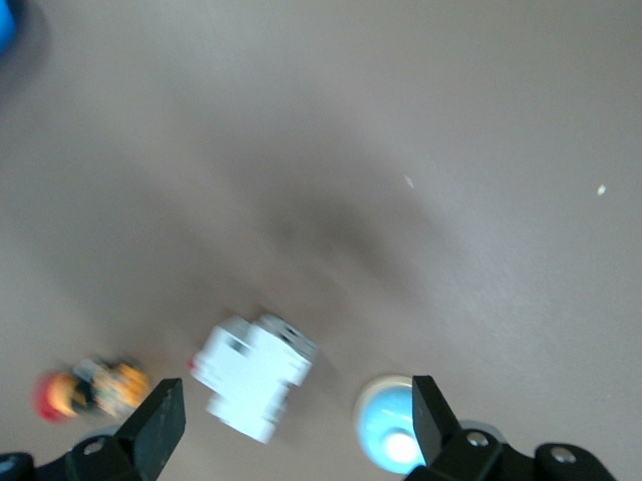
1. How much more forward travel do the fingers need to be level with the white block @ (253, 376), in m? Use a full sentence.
The approach depth from the fingertips to the white block @ (253, 376) is about 0.107m.
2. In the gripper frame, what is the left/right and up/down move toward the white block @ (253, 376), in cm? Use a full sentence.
Aligning the claw with the white block @ (253, 376) in the tool frame takes 3.8cm left and 4.9cm down.
